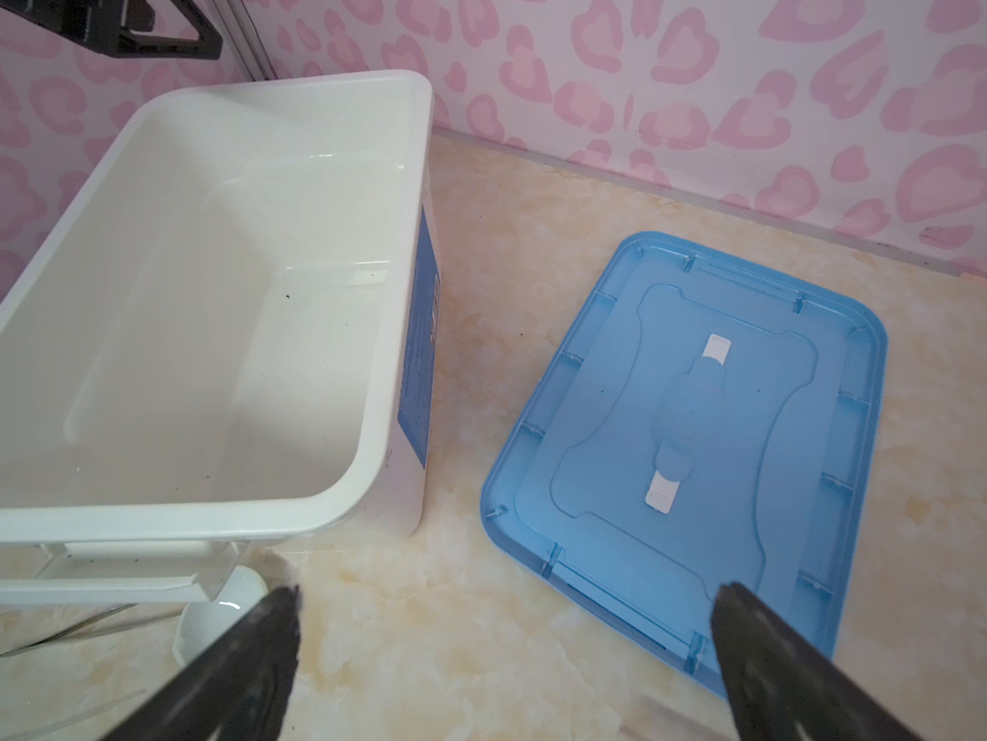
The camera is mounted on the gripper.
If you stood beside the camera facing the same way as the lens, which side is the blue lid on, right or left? right
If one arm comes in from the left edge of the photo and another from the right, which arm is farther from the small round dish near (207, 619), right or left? right
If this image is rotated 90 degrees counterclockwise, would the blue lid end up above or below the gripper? above
